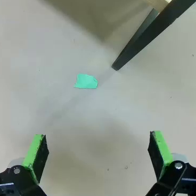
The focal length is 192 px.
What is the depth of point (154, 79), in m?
0.273
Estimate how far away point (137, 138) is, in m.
0.256
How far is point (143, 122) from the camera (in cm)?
26.1
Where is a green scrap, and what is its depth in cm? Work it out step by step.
Location: (86, 81)
Edges: (76, 80), (97, 83)
Span in the image = √((97 - 76)² + (83 - 80)²) = 21 px
Actual span ≈ 2.9 cm
Depth = focal length × actual span / span in the image = 192 × 2.9 / 21 = 26.5 cm
